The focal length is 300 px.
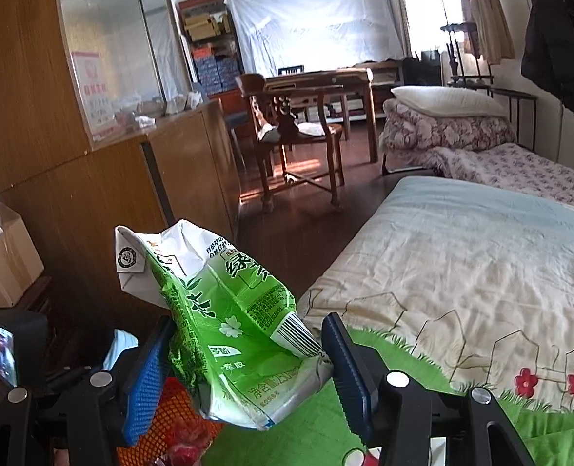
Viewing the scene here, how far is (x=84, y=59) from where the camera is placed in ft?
1.709

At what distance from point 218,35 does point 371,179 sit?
2.691m

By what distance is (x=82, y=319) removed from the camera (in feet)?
2.543

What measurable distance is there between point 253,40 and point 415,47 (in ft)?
6.098

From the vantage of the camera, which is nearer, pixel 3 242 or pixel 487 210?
pixel 487 210

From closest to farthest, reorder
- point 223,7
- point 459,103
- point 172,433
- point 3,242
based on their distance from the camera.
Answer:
point 172,433 < point 3,242 < point 459,103 < point 223,7

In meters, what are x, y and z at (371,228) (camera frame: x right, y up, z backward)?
(0.130, 0.008, -0.450)

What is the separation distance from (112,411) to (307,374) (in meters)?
0.066

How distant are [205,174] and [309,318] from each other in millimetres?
860

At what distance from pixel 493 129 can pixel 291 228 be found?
132.9 centimetres

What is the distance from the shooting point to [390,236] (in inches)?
16.41

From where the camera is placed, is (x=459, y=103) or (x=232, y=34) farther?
(x=232, y=34)

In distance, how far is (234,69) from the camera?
3.255 m

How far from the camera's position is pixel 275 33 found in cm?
292.1

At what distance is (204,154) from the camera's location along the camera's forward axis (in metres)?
1.065

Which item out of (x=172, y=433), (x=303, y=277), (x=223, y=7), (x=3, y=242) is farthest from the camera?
(x=223, y=7)

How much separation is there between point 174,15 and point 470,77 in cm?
205.6

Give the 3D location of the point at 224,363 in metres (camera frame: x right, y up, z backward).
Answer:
(-0.021, -0.046, -0.096)

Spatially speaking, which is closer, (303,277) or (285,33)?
(303,277)

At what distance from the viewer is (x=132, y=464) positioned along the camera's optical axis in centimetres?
33.4

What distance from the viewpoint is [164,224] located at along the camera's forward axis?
2.182 ft

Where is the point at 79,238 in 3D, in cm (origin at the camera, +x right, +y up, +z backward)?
(-53.7, -0.9, -65.0)

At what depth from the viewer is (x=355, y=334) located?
234 mm
